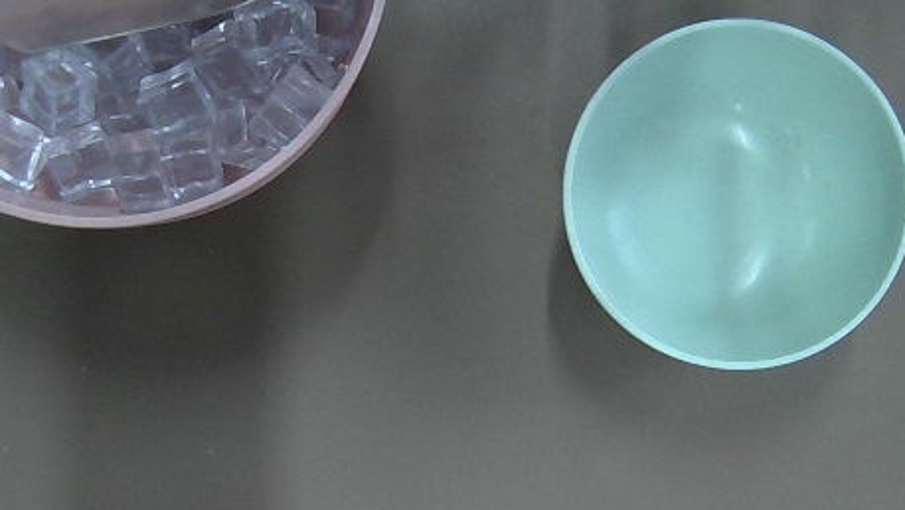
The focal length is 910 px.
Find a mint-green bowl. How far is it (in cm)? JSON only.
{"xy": [741, 186], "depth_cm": 40.3}
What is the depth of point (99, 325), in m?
0.404
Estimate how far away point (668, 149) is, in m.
0.401
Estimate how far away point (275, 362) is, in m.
0.405
